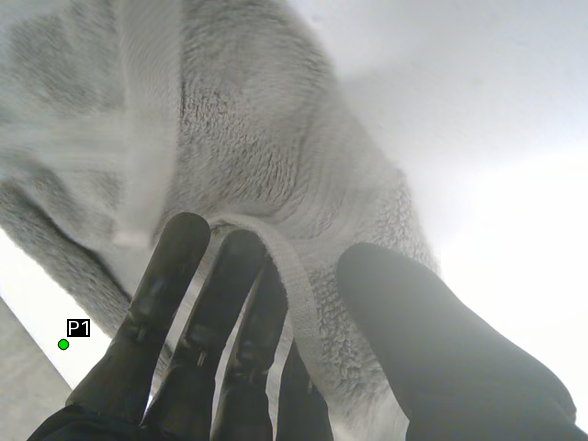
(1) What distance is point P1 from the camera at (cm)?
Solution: 48.8 cm
